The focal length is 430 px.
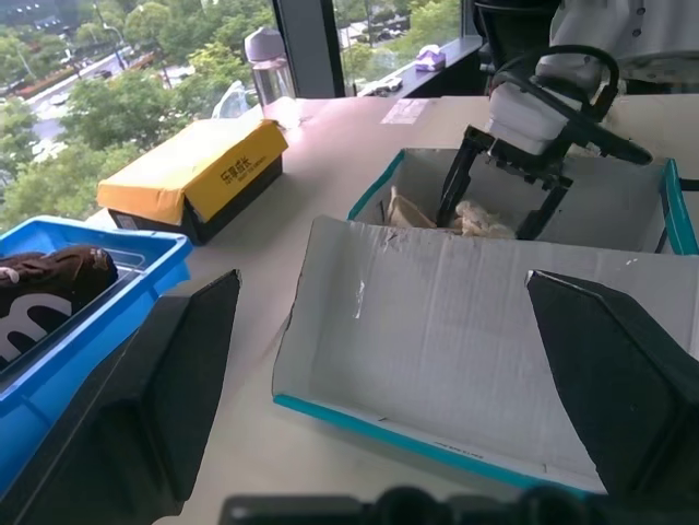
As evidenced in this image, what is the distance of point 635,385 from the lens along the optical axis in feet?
0.221

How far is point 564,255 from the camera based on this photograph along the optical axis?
0.243 metres

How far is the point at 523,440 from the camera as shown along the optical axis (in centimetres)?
22.9

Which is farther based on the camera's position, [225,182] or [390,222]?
[225,182]

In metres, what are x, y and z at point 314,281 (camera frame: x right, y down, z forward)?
(-0.023, 0.013, 0.291)

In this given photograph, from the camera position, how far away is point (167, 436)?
0.065m

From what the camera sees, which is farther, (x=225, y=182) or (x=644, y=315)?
(x=225, y=182)

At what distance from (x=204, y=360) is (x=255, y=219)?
0.456 meters

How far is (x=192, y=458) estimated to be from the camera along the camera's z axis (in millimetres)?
74

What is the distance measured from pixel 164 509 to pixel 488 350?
210 mm

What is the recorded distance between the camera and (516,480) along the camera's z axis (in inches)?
7.98

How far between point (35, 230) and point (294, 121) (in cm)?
42.3

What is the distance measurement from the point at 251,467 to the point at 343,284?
0.430 feet

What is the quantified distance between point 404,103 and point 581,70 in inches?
19.56

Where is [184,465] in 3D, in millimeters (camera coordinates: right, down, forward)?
(-27, 34, 70)

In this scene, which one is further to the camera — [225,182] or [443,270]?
[225,182]

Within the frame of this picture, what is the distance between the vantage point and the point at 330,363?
0.933 ft

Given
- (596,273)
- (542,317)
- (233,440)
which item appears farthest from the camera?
(233,440)

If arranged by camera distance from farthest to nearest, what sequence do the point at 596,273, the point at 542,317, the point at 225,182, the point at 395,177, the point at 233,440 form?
the point at 225,182
the point at 395,177
the point at 233,440
the point at 596,273
the point at 542,317

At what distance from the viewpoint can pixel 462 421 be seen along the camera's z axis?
9.62 inches

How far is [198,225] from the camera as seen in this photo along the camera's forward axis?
47.2cm

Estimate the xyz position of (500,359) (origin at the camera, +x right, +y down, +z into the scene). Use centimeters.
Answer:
(8.7, 5.5, 24.3)

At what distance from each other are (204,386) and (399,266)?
0.696 feet
